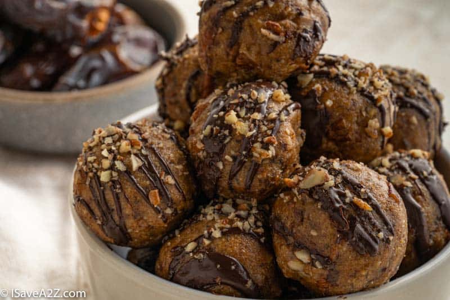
Estimate the camera's range to the pecan pie truffle located at (339, 228).
a) 22.2 centimetres b) 12.1 centimetres c) 6.6 centimetres d) 40.8 centimetres
Answer: a
Give an estimate of the distance between the pecan pie truffle located at (339, 228) and the surface at (98, 174).
a) 14.3 centimetres b) 6.6 centimetres
Answer: b
I want to know how far the surface at (274, 120) is from the camera.
a) 3.3 centimetres b) 12.3 centimetres c) 23.6 centimetres d) 6.4 centimetres
Answer: c
